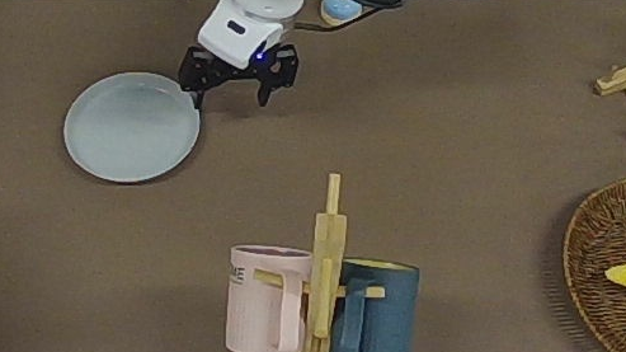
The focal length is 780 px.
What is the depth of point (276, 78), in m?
1.05
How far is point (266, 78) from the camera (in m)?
1.02
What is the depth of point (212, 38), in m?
0.87
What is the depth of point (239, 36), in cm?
87.3
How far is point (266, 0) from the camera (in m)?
0.86
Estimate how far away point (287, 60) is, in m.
1.00
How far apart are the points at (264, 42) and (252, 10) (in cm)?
4.1
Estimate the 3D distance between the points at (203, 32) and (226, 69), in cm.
12.1
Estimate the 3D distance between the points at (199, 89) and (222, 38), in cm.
15.4
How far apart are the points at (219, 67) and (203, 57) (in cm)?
2.4
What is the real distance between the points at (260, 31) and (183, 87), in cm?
16.5
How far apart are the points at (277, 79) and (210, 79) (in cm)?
9.9
